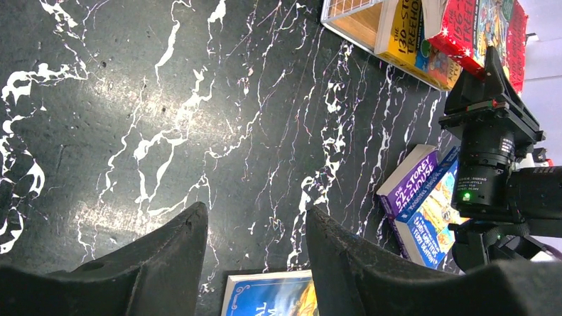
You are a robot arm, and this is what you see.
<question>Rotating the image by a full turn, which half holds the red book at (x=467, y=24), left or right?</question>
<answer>right</answer>
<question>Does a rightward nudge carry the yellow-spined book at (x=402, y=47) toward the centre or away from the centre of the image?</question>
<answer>away from the centre</answer>
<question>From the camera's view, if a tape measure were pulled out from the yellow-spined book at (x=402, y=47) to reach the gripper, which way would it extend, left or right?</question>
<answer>left</answer>
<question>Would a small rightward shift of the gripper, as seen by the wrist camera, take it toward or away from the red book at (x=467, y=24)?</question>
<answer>toward</answer>
